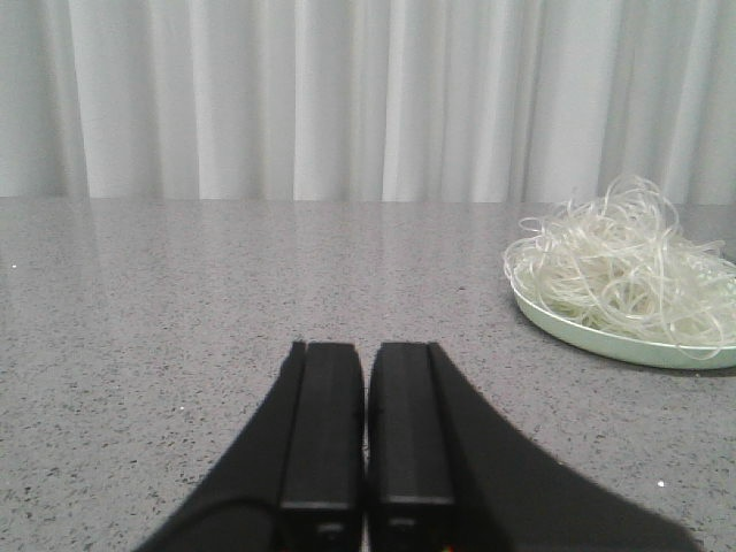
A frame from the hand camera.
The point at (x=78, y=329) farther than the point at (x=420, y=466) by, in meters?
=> The point at (x=78, y=329) is farther by 0.315 meters.
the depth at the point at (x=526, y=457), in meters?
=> I'd say 0.076 meters.
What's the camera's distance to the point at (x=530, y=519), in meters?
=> It's roughly 0.063 meters from the lens.
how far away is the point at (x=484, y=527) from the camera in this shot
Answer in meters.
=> The point at (x=484, y=527) sits about 0.066 meters away.
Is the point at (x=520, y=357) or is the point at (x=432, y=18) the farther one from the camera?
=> I'd go with the point at (x=432, y=18).
